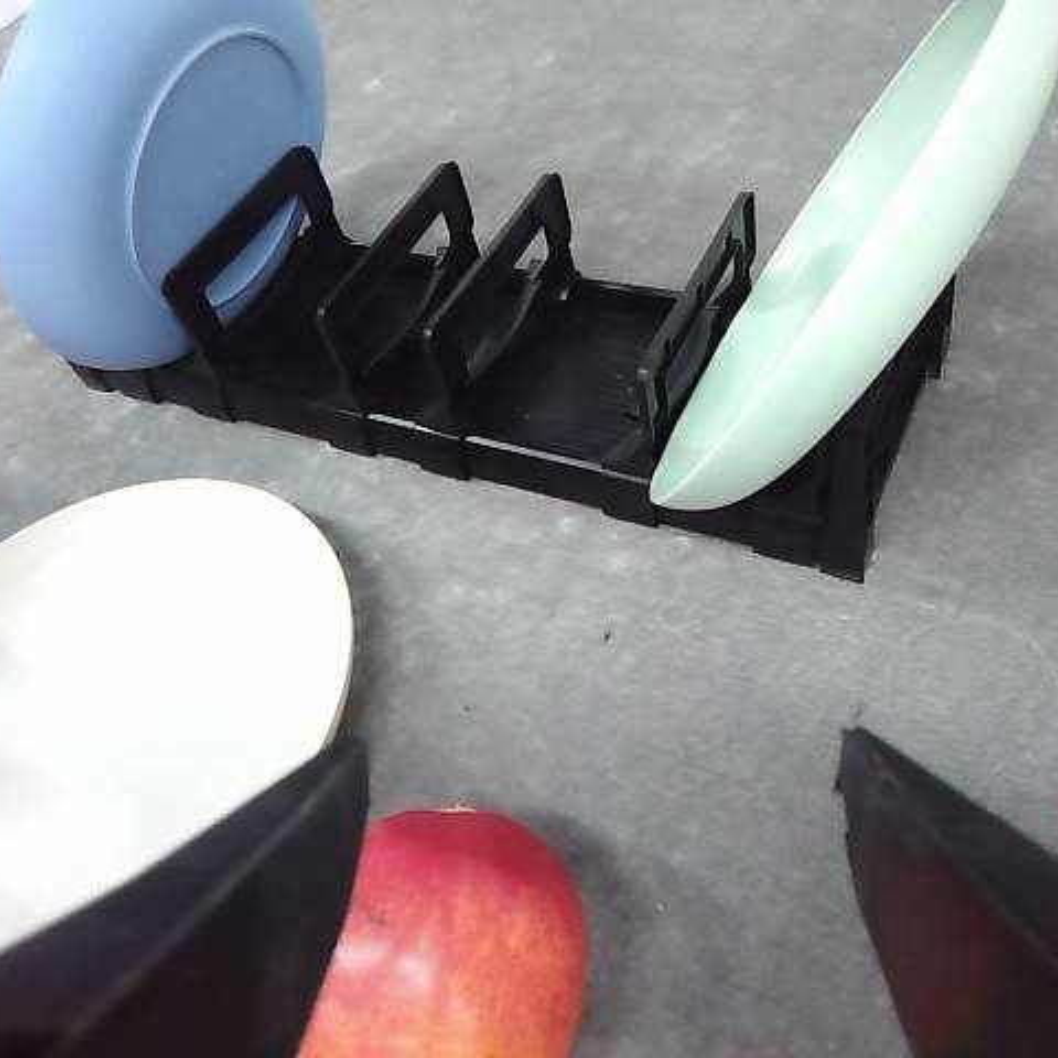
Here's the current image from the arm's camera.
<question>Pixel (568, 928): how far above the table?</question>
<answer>approximately 1.8 inches</answer>
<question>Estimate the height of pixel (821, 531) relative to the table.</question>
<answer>approximately 0.8 inches</answer>
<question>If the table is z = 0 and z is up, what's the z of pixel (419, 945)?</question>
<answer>approximately 2.8 inches</answer>
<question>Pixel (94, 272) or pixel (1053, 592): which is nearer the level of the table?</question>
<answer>pixel (1053, 592)</answer>
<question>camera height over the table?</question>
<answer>approximately 11.8 inches</answer>
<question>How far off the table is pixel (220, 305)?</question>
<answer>approximately 1.7 inches</answer>
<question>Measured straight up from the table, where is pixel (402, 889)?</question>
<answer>approximately 2.9 inches</answer>
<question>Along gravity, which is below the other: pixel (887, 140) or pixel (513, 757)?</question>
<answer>pixel (513, 757)</answer>
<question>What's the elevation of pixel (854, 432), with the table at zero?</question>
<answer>approximately 2.6 inches</answer>
